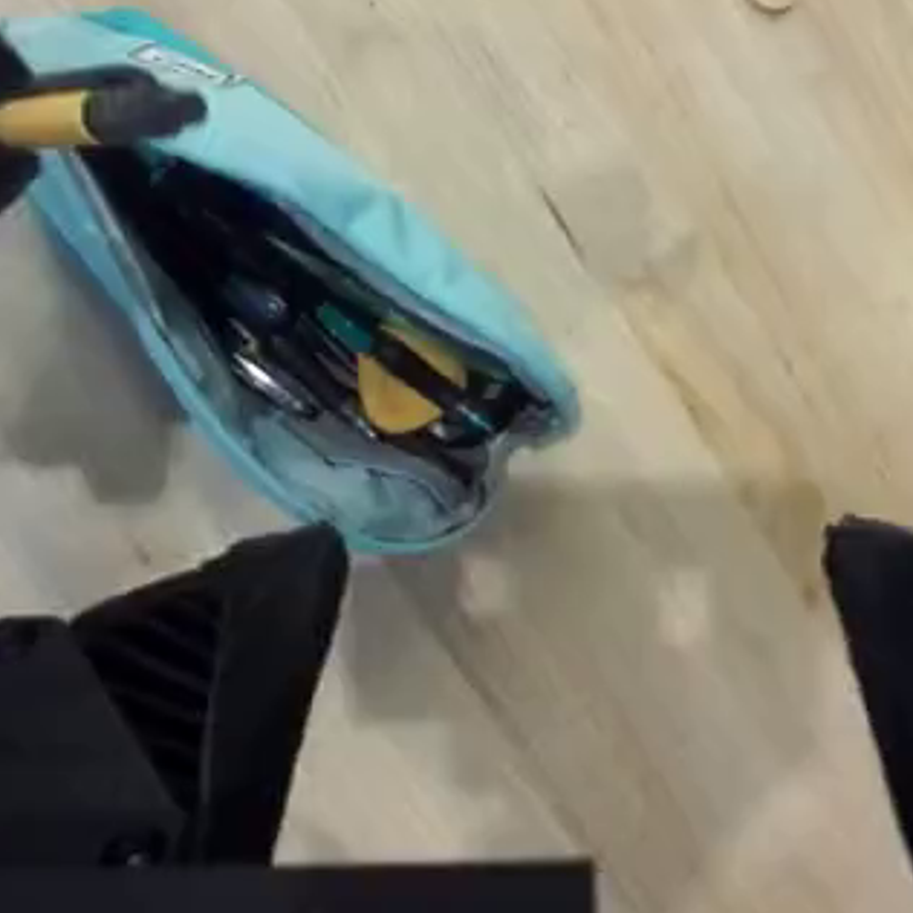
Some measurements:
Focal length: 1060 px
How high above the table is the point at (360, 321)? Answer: about 3.6cm
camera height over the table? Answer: about 42.9cm
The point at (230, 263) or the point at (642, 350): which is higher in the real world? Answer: the point at (230, 263)
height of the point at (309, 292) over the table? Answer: about 3.7cm
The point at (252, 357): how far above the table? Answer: about 3.0cm
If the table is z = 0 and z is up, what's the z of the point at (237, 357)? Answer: about 3.1cm
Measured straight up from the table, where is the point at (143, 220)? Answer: about 4.4cm
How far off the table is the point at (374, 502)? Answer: about 6.6cm
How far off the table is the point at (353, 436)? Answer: about 3.2cm
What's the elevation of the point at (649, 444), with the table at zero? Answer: about 0.0cm
